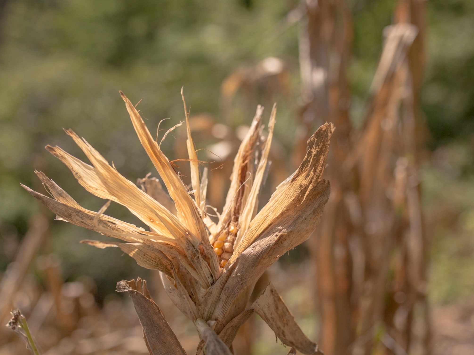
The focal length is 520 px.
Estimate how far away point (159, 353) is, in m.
0.406
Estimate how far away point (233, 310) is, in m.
0.401
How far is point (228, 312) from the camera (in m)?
0.396
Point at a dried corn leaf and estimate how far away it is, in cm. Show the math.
Location: (278, 226)
Edges: (216, 329), (331, 126)
Apparent size = √((331 − 216)² + (329 − 126)²) = 233 px
Real size ≈ 17.5 cm
Depth = focal length × real size / apparent size = 520 × 17.5 / 233 = 39.1 cm
